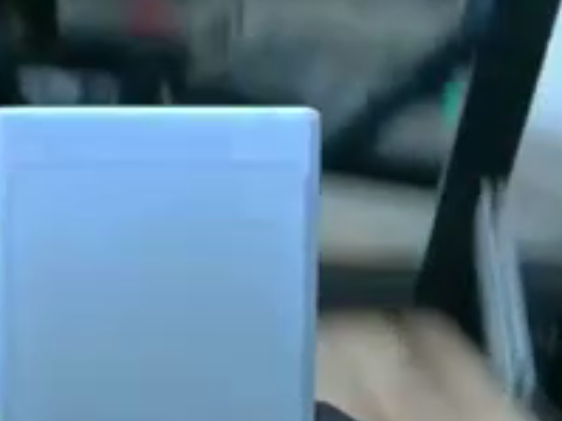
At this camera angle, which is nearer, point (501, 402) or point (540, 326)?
point (501, 402)

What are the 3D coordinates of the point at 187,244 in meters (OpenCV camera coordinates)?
(-0.009, 0.003, 0.091)

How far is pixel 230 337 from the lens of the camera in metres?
0.09

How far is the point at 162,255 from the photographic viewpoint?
0.09m

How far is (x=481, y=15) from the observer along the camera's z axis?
2.184 ft

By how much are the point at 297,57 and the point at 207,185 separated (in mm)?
1047

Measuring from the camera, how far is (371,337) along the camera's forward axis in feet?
2.28

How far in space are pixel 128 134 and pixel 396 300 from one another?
665 millimetres

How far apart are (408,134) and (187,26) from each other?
0.843ft

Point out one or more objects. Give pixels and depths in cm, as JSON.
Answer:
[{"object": "pale block", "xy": [153, 394], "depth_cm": 8.9}]

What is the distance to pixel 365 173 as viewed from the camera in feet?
3.10

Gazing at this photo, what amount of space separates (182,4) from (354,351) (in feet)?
1.91

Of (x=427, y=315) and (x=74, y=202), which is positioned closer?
(x=74, y=202)

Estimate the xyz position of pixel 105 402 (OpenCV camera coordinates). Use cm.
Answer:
(-1.7, 1.9, 8.8)

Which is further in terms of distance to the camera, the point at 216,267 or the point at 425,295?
the point at 425,295

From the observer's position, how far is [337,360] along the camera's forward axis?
655mm

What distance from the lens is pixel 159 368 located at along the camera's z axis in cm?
8.9

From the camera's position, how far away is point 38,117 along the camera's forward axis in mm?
88
